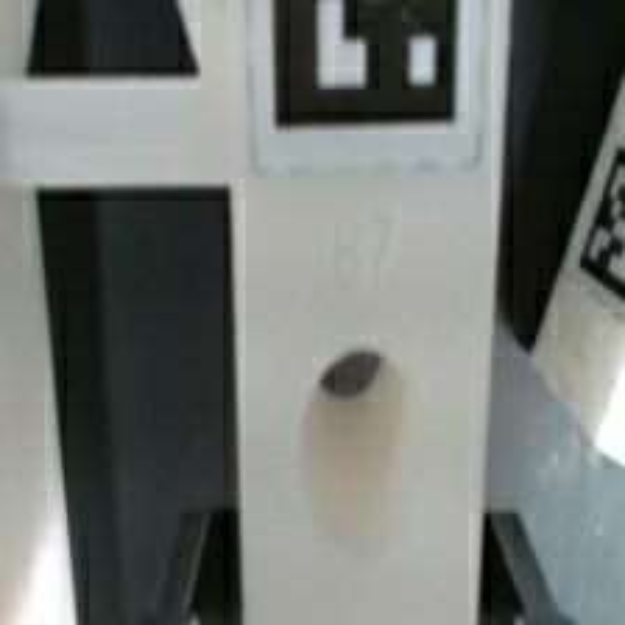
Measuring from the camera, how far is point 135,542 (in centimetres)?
14.4

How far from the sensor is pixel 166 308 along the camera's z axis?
0.429 ft

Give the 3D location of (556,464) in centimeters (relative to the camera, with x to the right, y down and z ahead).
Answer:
(7.6, 2.8, 14.1)

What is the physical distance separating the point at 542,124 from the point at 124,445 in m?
0.134

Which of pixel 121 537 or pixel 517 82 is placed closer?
pixel 517 82

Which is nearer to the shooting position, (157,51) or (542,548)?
(157,51)

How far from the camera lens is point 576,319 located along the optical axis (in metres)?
0.118

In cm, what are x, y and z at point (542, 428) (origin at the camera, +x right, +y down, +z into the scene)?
(7.1, 2.1, 13.9)

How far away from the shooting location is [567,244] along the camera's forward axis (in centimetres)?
12.9

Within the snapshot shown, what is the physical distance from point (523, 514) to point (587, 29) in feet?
0.275

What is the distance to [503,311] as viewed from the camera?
13.2 cm

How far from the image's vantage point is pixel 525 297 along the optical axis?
13.1 centimetres

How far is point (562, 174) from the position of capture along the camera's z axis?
0.125 meters

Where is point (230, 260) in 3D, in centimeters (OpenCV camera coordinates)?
(-2.5, -0.8, 12.9)

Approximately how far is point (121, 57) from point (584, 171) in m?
0.129

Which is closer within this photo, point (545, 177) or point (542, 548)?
point (545, 177)

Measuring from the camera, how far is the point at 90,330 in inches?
5.18

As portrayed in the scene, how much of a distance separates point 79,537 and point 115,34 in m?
0.089

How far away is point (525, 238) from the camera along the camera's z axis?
128 mm

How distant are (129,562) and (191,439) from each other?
0.109ft

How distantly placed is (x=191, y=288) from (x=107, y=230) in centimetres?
2.5
